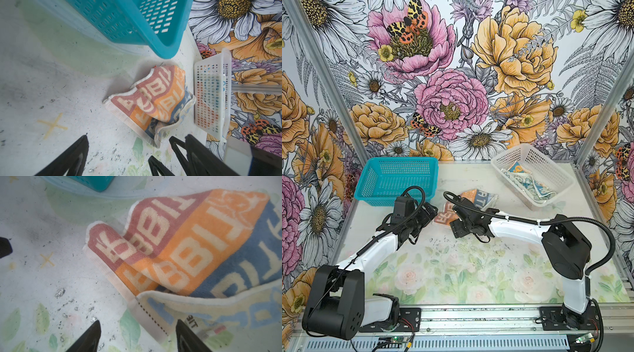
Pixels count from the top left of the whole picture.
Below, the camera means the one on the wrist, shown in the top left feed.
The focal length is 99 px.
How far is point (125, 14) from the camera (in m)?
0.073
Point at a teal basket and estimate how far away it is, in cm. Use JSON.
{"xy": [137, 22], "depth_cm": 7.8}
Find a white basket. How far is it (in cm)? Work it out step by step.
Position in the image: (210, 99)
Opposite edges: (212, 56), (212, 136)
Size in the image = 136 - 56 = 80 px
Real size ≈ 29.7 cm
Distance = focal length · real size / size in the image = 99 · 29.7 / 80 = 36.8 cm
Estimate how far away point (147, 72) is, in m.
0.242
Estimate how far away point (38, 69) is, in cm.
11.6
